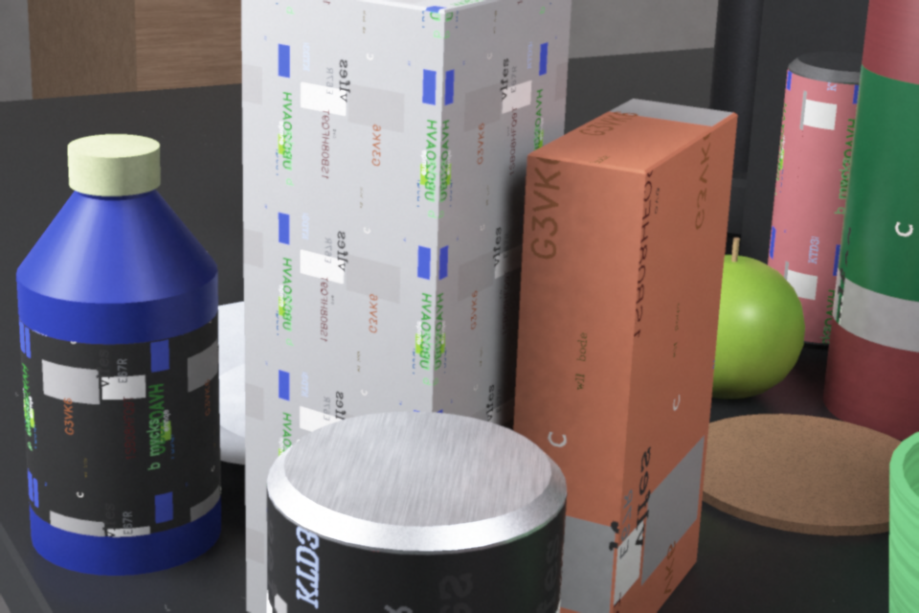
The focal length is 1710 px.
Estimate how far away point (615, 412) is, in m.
0.510
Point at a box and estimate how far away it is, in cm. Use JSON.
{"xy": [625, 339], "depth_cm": 50.1}
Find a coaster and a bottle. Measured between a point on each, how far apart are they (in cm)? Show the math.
Coaster: at (800, 473), depth ≈ 67.5 cm
Bottle: at (120, 372), depth ≈ 56.2 cm
Difference in the image plane ≈ 25.0 cm
Depth difference = 67.5 - 56.2 = 11.3 cm
Distance = √(difference in the image plane² + depth difference²) = √(25.0² + 11.3²) = 27.4 cm
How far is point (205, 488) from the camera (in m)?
0.597
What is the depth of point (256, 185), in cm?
51.4
